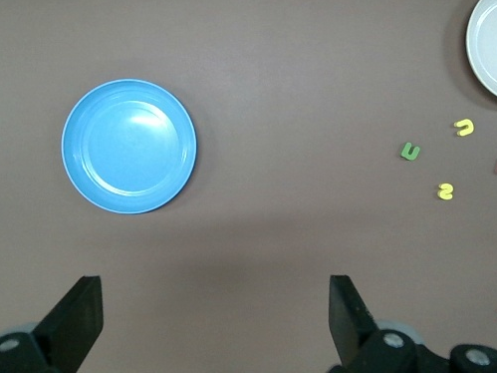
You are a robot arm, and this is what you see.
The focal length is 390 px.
Straight-line range from the fingertips to the blue plate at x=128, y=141: 0.449 meters.
